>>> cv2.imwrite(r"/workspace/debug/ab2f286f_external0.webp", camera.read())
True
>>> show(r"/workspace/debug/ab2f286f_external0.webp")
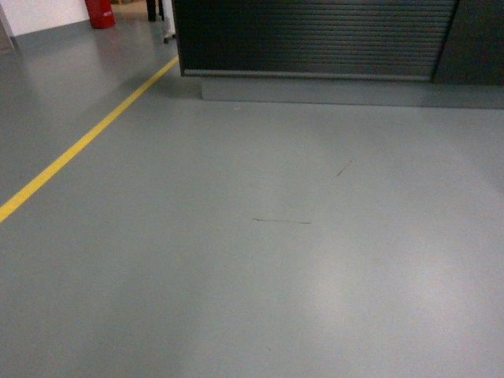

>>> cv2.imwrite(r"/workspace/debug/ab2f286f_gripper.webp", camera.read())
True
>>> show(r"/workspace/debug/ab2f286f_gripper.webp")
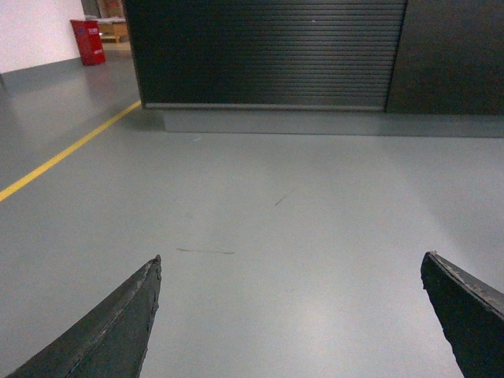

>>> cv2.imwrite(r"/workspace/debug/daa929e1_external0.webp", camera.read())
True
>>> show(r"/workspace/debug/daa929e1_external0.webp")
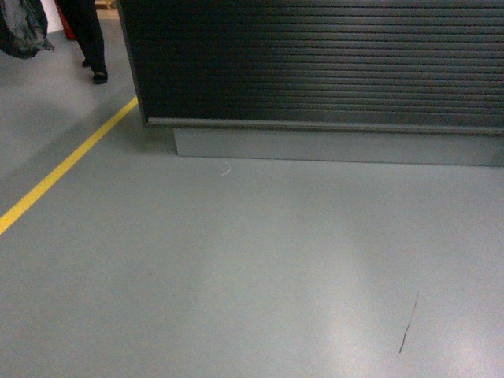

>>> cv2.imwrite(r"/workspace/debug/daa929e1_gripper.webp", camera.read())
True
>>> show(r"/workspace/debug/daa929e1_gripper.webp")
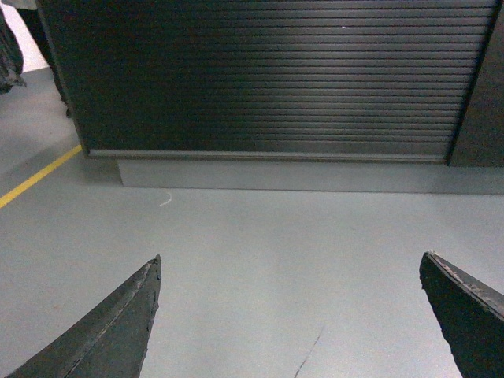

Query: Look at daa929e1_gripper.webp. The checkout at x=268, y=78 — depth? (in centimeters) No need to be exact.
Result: 103
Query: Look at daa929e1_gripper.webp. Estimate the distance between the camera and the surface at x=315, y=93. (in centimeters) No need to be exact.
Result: 104
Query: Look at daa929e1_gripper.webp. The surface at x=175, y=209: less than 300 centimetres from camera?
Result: Yep.
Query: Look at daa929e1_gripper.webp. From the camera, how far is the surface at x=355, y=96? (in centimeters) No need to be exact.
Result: 103
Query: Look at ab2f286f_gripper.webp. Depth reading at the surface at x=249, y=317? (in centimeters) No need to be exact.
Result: 78
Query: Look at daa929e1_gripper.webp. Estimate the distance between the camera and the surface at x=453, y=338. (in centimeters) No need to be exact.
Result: 8
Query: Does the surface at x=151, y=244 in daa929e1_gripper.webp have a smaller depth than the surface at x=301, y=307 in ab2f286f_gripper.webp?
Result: Nope.
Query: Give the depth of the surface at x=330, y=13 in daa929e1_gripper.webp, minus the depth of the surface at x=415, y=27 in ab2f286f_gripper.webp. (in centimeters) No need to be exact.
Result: -55
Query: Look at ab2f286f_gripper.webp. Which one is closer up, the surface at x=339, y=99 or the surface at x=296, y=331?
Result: surface at x=296, y=331
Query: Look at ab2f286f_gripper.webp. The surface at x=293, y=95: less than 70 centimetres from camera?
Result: Nope.
